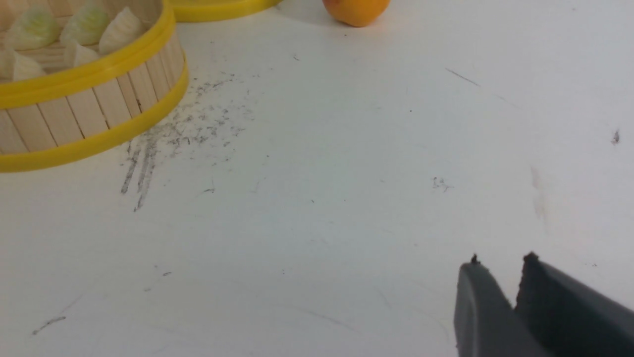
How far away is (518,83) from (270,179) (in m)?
0.237

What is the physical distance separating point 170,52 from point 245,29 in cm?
15.8

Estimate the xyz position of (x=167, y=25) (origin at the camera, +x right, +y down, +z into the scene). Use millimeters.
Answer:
(-128, -130, 362)

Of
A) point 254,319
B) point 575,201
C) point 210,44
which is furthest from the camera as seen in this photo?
point 210,44

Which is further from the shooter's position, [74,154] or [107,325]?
[74,154]

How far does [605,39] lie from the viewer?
44.8cm

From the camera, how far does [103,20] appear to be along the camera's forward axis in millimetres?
421

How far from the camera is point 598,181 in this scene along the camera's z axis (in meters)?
0.300

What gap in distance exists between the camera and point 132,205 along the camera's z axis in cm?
30.4

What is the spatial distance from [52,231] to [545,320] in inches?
11.66

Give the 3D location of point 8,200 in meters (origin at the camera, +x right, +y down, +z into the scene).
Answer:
(-0.222, 0.009, 0.314)

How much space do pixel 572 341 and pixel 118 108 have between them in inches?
13.32

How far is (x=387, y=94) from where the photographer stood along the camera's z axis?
39.1 centimetres

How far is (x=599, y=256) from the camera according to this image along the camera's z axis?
256 mm

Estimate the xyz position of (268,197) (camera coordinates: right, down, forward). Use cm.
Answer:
(-4.0, 0.7, 30.4)

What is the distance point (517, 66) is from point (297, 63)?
0.206 m

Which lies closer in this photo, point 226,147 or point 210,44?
point 226,147

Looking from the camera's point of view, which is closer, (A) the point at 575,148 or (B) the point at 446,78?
(A) the point at 575,148

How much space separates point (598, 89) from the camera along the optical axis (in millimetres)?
382

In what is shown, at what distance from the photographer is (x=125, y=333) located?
0.234 meters

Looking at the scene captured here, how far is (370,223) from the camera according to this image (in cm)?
28.2

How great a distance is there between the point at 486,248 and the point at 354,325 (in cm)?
9.3

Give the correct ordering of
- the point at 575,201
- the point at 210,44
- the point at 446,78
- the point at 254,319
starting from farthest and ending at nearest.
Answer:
the point at 210,44 > the point at 446,78 > the point at 575,201 > the point at 254,319
